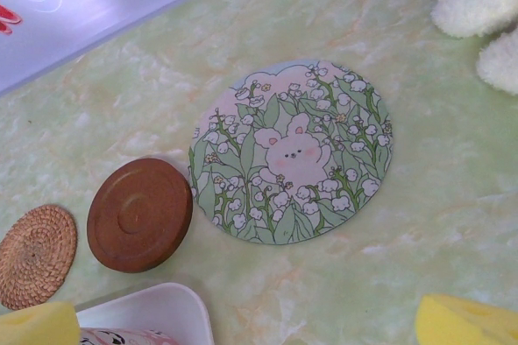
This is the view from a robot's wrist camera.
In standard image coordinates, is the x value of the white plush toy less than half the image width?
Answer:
no
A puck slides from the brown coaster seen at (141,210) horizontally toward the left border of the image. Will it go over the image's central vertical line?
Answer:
no
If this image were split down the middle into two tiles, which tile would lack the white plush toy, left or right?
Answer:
left
